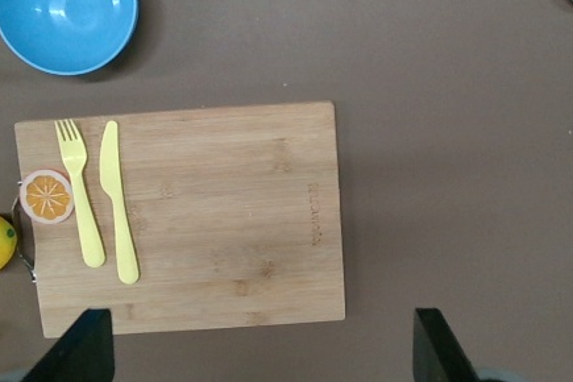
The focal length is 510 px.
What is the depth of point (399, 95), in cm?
53.7
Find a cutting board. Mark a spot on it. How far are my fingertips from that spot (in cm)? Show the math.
Where the fingertips would meet: at (264, 319), depth ≈ 16.4 cm
Cutting board: at (216, 215), depth ≈ 53.6 cm
Ahead = object depth − fingertip depth = 53.6 − 16.4 = 37.2 cm
Right of the fingertips ≈ -7.3 cm
Down from the fingertips ≈ 3.1 cm
Distance = √(ahead² + right² + down²) = √(37.2² + (-7.3)² + 3.1²) = 38.0 cm
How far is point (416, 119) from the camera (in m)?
0.540
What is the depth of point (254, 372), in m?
0.571
